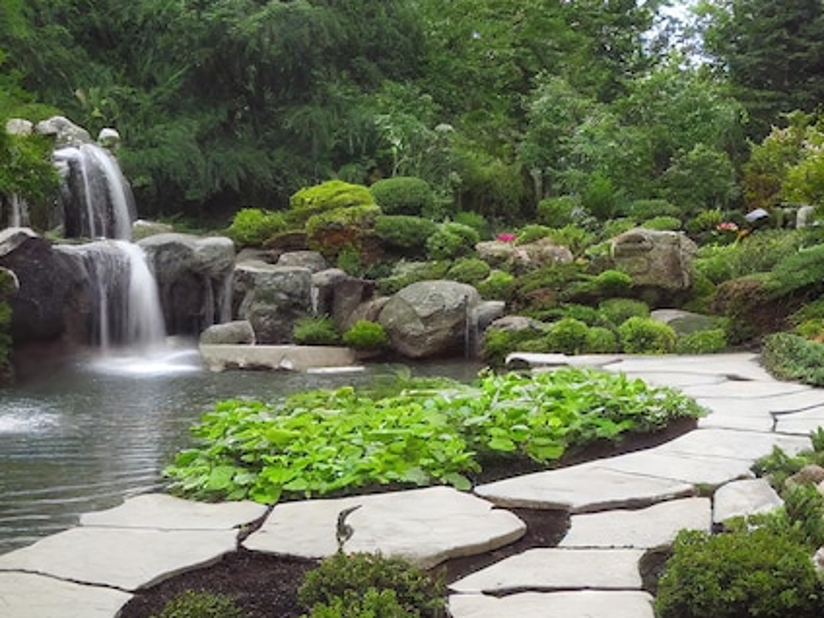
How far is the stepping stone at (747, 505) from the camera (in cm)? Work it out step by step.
Edges: (711, 519), (782, 499)
True size ≈ 28.3 cm
Size in pixels = √((782 - 711)² + (519 - 499)²) = 74 px
Focal length ≈ 1000 px
Depth = focal length × true size / size in pixels = 1000 × 28.3 / 74 = 382.4 cm
